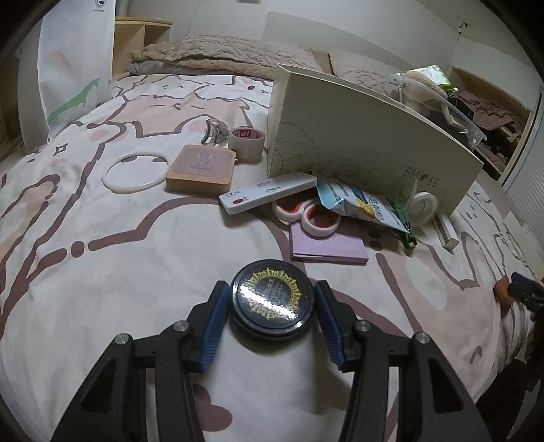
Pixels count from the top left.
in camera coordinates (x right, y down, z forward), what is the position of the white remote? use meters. -0.002, -0.034, 0.169
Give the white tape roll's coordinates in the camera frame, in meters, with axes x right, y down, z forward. 0.177, -0.029, 0.192
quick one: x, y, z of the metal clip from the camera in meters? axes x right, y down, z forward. -0.078, -0.140, 0.262
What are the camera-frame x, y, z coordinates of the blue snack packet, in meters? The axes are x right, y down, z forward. 0.079, -0.025, 0.164
